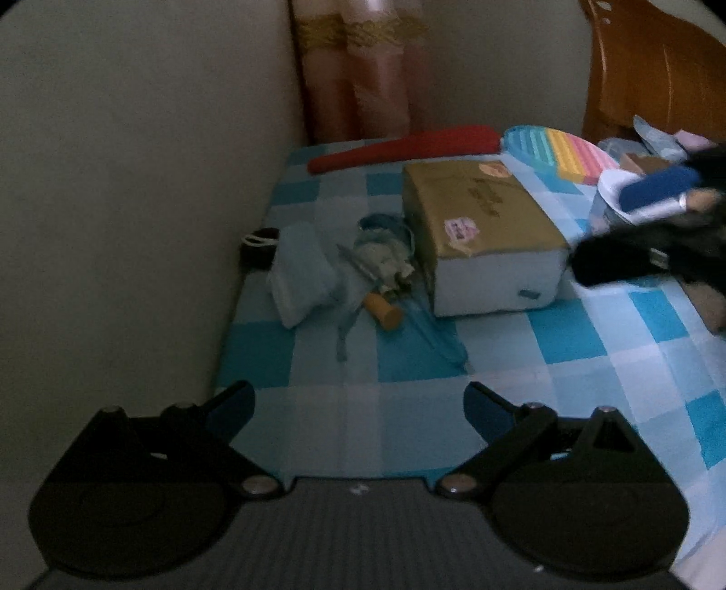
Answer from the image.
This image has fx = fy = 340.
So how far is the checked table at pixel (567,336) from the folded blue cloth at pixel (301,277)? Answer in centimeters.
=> roughly 19 centimeters
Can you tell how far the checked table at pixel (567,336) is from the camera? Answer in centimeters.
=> roughly 20 centimeters
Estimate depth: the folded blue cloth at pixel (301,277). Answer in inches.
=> roughly 9 inches
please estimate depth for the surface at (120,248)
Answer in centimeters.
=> roughly 13 centimeters
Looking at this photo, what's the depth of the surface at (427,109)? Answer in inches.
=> roughly 23 inches
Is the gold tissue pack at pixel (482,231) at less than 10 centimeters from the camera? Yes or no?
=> no
